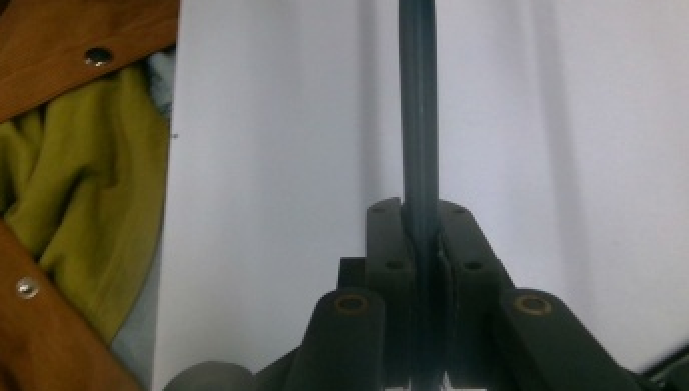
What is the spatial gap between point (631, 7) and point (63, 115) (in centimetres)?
28.3

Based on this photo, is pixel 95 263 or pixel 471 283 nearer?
pixel 471 283

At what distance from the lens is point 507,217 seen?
16.2 cm

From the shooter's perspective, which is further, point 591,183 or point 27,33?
point 27,33

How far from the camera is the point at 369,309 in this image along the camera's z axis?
0.222ft

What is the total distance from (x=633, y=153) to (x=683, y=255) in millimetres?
41

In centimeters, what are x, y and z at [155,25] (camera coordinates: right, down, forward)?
(-12.3, -11.1, 29.5)

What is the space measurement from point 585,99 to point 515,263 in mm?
70

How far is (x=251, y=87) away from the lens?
0.193m

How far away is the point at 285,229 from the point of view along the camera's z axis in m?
0.179

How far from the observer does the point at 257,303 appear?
0.176 metres

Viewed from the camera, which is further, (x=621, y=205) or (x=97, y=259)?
(x=97, y=259)

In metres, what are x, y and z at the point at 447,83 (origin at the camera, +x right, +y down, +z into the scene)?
(0.042, -0.046, 0.177)

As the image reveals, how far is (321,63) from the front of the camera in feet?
0.620

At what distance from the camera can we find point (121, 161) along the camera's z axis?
265mm

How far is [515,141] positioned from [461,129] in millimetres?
22

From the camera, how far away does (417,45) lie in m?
0.082

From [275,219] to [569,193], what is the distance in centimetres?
11.6

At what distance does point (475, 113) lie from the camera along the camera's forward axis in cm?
17.2

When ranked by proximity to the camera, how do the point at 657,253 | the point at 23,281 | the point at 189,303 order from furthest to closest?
1. the point at 23,281
2. the point at 189,303
3. the point at 657,253

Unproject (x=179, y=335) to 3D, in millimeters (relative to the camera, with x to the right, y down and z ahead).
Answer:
(-67, 57, 180)

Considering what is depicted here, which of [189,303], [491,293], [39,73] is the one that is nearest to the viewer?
[491,293]

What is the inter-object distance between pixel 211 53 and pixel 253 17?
2.5cm
